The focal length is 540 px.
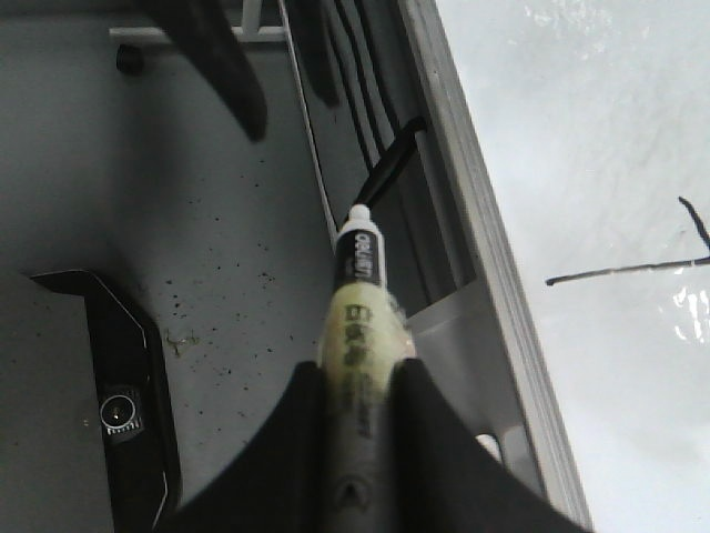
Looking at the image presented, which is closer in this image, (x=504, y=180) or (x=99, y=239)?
(x=504, y=180)

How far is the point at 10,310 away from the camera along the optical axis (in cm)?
62.4

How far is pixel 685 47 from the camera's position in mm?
265

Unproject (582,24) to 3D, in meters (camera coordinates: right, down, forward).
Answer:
(0.120, -0.123, 0.293)

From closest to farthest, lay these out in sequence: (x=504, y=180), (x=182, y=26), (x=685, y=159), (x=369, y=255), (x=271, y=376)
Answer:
(x=182, y=26) → (x=369, y=255) → (x=685, y=159) → (x=504, y=180) → (x=271, y=376)

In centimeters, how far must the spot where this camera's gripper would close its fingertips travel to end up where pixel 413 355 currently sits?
2.1

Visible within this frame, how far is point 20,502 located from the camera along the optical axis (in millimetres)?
564

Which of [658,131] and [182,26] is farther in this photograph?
[658,131]

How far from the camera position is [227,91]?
0.447 feet

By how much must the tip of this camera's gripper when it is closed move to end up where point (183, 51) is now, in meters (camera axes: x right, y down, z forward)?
(-0.042, -0.080, 0.012)

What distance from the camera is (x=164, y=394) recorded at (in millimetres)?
958

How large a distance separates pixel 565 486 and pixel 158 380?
0.80m

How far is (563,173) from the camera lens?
29.4cm

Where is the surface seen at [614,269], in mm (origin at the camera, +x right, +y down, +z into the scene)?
(128, 7, 275)

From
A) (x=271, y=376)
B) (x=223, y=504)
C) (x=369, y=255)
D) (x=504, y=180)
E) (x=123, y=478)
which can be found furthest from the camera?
(x=271, y=376)

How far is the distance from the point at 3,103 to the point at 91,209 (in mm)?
284

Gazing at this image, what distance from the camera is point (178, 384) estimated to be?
1.00 meters

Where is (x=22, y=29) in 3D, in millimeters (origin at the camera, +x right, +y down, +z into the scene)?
(-710, -475, 1154)

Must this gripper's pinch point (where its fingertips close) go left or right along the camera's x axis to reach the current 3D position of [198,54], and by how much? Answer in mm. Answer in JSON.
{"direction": "left", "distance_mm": 39}

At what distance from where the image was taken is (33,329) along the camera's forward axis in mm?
662

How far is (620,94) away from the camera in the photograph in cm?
28.1

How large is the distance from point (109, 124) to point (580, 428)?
1.12 metres

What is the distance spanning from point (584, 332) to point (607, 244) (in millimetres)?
46

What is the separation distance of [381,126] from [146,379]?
608 millimetres

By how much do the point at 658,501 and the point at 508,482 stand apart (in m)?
0.24

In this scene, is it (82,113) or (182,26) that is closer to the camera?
(182,26)

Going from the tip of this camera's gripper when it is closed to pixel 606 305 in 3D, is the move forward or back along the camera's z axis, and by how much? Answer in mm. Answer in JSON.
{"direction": "forward", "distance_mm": 159}
